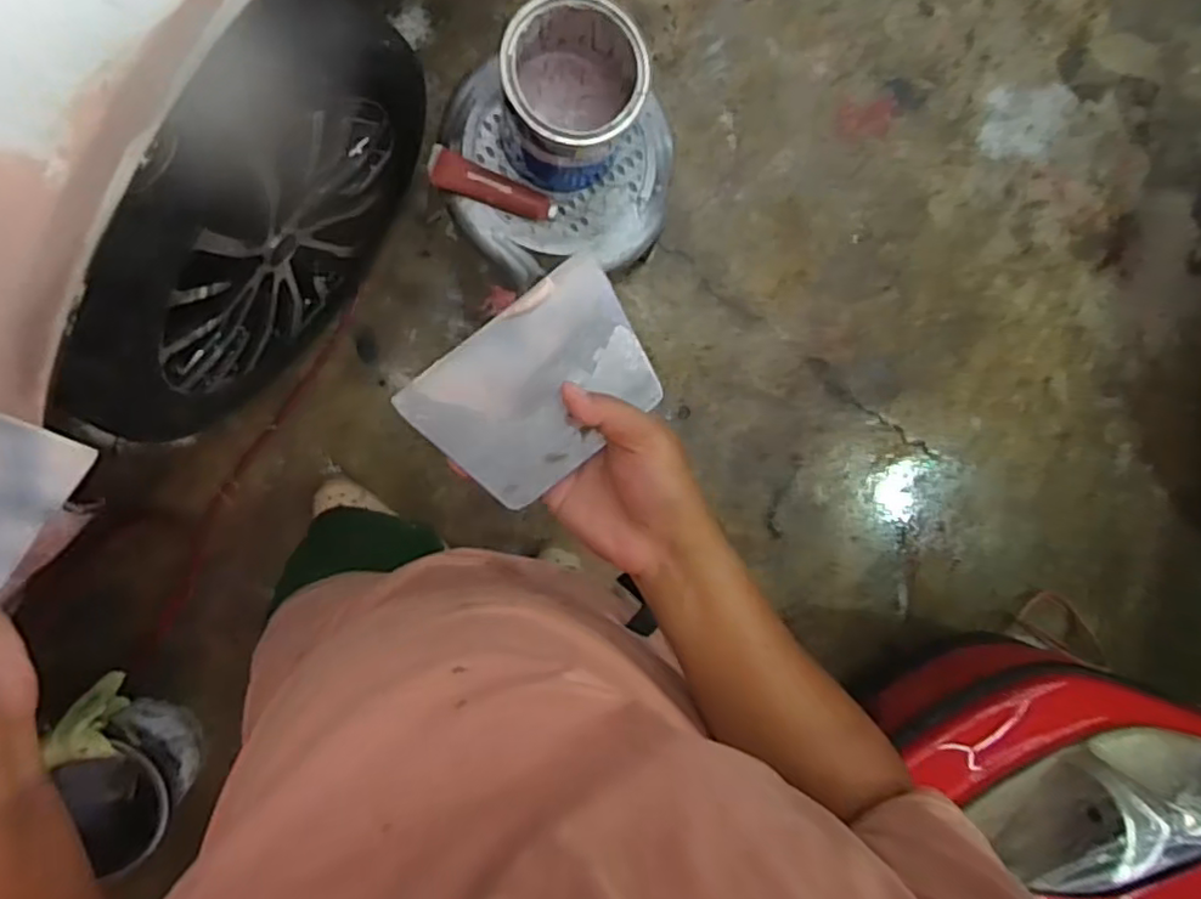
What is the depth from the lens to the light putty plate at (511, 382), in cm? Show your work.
Edges: (409, 426), (604, 272)
Actual span across the line of sight ≈ 14.7 cm
Apparent span = √((604 - 409)² + (426 - 272)²) = 248 px
Focal length ≈ 760 px
Distance from the camera = focal length × actual span / apparent span = 760 × 14.7 / 248 = 45.0 cm
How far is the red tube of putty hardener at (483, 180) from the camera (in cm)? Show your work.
Edges: (428, 162), (550, 219)
Actual span across the line of sight ≈ 18.2 cm
Apparent span = √((550 - 428)² + (219 - 162)²) = 135 px
Distance from the camera = focal length × actual span / apparent span = 760 × 18.2 / 135 = 102.5 cm
